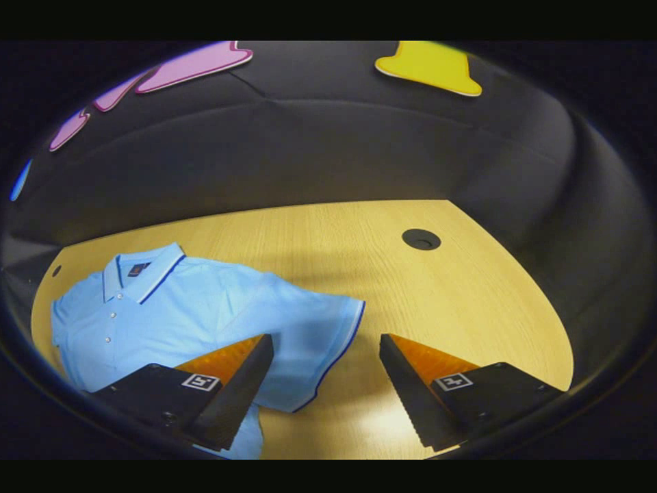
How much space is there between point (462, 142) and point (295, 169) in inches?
12.02

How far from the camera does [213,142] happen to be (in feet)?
0.72

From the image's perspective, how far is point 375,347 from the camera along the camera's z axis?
0.16 meters

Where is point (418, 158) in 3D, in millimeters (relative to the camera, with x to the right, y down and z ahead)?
(154, -175, 298)

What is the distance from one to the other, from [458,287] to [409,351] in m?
0.15

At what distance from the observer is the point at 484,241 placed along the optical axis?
276mm

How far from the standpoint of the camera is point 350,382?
0.434ft

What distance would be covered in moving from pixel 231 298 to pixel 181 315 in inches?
2.85

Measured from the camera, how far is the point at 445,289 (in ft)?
0.67

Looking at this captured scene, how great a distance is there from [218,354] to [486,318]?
0.842 feet

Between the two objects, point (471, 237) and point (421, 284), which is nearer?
point (421, 284)

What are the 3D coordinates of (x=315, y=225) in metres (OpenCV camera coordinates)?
(-0.019, -0.035, 0.308)

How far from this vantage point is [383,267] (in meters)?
0.24

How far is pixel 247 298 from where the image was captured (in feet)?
0.66

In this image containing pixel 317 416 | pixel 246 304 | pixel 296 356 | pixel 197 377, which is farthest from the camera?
pixel 246 304

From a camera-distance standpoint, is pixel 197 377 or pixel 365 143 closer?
pixel 197 377

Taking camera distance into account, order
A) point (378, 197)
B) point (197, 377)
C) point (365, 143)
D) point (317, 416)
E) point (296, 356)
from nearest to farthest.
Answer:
point (197, 377) → point (317, 416) → point (296, 356) → point (365, 143) → point (378, 197)

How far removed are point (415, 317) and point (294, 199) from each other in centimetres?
28.9

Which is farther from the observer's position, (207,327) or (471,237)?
(471,237)

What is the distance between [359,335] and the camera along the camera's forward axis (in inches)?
6.70

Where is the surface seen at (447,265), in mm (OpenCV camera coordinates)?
(156, 24, 235)

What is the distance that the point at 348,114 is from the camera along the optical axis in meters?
0.22

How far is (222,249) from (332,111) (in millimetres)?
269
